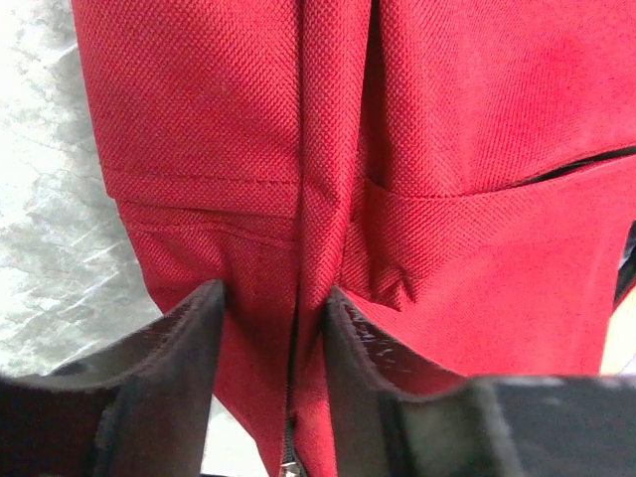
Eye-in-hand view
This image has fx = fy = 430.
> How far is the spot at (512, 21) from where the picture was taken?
6.5 in
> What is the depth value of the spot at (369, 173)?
6.0 in
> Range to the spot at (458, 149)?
6.2 in
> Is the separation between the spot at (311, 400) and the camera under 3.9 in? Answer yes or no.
no
